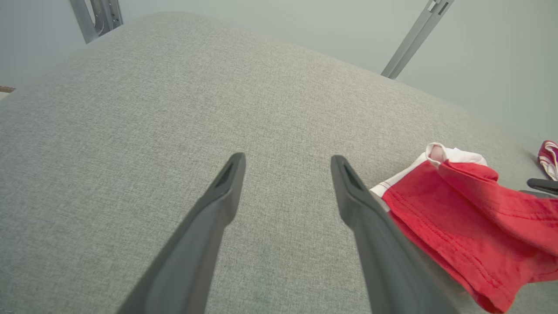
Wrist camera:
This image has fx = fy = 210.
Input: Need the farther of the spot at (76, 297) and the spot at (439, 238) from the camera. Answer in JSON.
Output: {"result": "spot at (439, 238)"}
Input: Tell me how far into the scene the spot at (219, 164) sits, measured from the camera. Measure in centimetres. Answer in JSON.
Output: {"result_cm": 20.1}
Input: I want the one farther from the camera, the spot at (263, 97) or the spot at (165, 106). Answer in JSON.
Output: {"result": "spot at (263, 97)"}
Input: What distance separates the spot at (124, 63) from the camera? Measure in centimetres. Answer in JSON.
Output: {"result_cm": 25.7}
